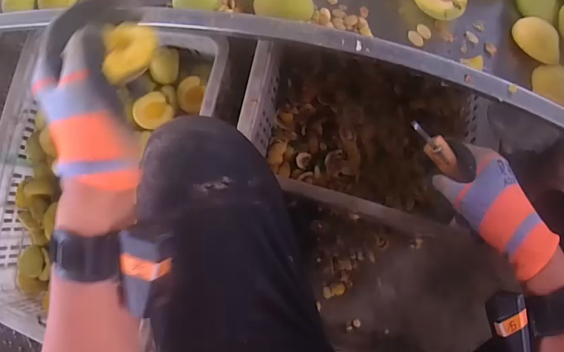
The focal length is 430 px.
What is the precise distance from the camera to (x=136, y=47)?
0.934 feet

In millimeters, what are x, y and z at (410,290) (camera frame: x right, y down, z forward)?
(269, 215, 818)

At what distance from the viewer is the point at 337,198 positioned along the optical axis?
541mm

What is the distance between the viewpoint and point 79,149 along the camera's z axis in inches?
9.80

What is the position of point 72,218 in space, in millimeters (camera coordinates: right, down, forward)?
(-137, 25, 254)

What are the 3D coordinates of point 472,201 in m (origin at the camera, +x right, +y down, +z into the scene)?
(0.172, 0.013, 0.355)

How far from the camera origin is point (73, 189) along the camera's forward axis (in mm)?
255

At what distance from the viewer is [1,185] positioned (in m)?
0.617

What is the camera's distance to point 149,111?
0.617 m

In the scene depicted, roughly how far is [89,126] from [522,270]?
355mm

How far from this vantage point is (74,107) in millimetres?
241

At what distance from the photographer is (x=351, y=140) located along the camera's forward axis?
0.722 meters

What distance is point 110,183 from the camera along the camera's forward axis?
26.2cm

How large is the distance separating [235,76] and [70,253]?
1.688 feet
